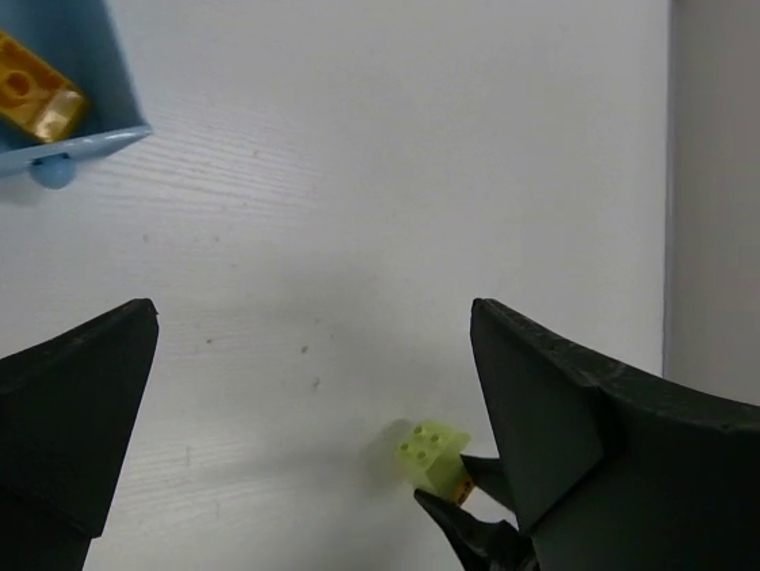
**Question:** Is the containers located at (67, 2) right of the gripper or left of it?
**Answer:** Left.

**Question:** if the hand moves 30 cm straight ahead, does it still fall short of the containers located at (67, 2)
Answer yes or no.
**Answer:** No.

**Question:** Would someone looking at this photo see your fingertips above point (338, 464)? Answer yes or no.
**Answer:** Yes.

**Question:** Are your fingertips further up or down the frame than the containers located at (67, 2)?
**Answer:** Down.

